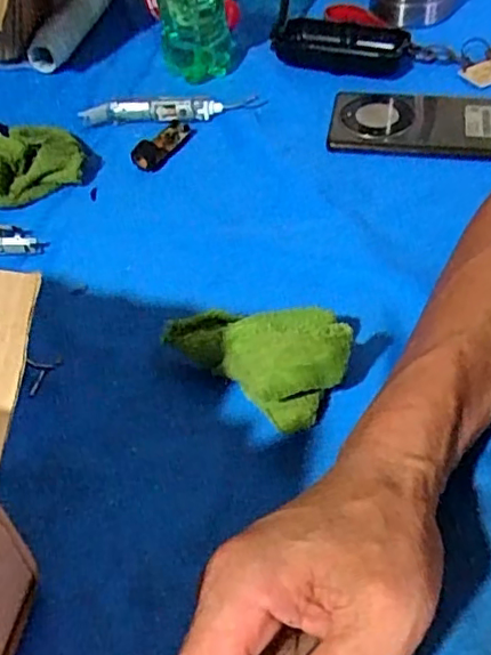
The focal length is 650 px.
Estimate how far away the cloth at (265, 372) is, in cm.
35.4
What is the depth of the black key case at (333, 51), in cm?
57.7
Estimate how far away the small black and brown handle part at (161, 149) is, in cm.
51.5
